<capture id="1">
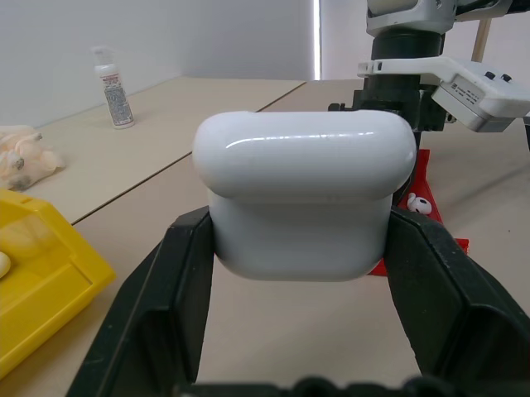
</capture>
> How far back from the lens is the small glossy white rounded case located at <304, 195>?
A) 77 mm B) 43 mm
A) 77 mm
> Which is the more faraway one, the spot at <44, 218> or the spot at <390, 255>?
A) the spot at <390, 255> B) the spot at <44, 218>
B) the spot at <44, 218>
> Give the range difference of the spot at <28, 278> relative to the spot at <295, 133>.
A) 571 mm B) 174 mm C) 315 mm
B) 174 mm
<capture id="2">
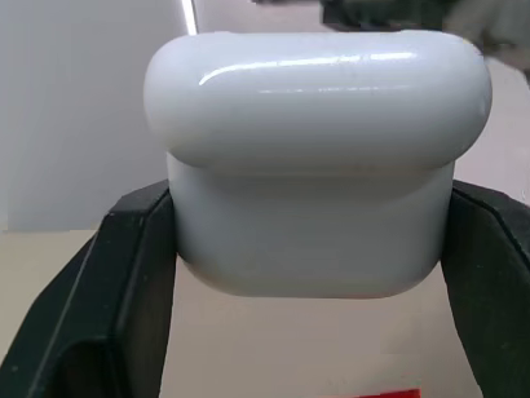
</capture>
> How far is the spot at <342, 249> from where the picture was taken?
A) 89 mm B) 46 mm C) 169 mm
A) 89 mm
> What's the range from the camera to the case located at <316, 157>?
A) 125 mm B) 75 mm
B) 75 mm
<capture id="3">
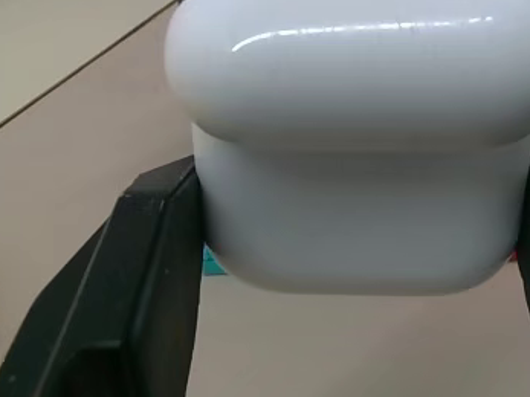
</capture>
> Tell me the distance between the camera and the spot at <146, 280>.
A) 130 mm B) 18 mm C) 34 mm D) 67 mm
D) 67 mm
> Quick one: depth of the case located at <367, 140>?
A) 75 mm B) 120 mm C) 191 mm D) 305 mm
A) 75 mm
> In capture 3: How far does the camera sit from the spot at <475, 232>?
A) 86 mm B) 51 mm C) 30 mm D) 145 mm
A) 86 mm
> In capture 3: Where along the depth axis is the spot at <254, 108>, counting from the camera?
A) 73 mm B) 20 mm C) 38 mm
A) 73 mm
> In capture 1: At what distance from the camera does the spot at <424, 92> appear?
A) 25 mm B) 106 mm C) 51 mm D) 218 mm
D) 218 mm
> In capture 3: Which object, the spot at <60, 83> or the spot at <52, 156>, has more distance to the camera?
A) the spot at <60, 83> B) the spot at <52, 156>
A) the spot at <60, 83>
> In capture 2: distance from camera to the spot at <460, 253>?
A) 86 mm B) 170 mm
A) 86 mm
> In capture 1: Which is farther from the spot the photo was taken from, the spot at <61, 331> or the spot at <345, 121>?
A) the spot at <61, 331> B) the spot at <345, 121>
A) the spot at <61, 331>
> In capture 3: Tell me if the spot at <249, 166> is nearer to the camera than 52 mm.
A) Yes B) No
B) No
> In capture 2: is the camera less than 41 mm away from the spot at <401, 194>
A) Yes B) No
B) No
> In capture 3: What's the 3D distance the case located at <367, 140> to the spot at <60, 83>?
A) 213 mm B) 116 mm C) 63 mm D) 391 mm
D) 391 mm
